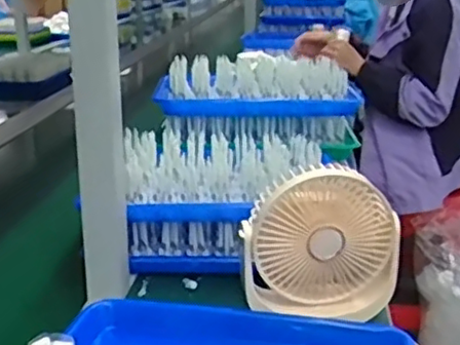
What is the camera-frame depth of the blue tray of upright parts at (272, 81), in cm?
109.7
